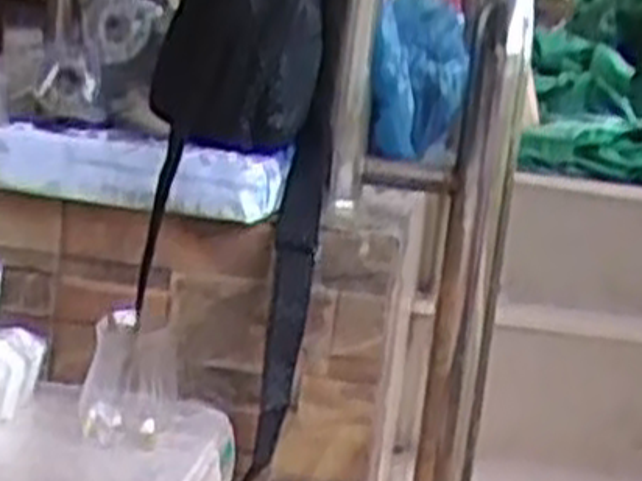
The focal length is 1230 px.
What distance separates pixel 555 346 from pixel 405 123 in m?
0.847

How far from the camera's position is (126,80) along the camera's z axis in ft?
3.175

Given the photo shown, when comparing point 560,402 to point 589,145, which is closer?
point 560,402

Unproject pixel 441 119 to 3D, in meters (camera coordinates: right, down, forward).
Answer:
(0.105, -0.106, 1.073)

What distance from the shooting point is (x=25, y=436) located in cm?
76.0

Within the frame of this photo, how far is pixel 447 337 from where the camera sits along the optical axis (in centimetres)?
102.9

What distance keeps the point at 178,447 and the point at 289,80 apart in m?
0.307

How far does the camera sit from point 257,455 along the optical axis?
0.926 meters

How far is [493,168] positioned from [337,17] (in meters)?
0.181

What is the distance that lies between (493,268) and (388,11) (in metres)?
0.235

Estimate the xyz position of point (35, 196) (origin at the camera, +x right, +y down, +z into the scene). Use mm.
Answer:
(-220, -33, 969)

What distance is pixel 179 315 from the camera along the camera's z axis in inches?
37.60

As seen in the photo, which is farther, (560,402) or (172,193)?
(560,402)

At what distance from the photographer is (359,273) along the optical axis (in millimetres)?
941

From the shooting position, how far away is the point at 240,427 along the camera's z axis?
3.110 feet

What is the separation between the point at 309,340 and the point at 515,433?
30.61 inches

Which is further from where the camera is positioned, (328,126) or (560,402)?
(560,402)

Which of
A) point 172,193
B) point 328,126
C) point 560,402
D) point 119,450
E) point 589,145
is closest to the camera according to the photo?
point 119,450

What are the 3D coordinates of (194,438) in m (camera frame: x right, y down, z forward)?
(-0.082, 0.128, 0.801)

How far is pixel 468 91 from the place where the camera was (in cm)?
108.0

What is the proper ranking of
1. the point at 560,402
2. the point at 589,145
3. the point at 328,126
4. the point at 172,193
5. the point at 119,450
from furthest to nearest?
the point at 589,145
the point at 560,402
the point at 328,126
the point at 172,193
the point at 119,450

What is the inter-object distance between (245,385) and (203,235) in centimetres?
12.7

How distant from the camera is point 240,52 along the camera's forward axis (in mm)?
887
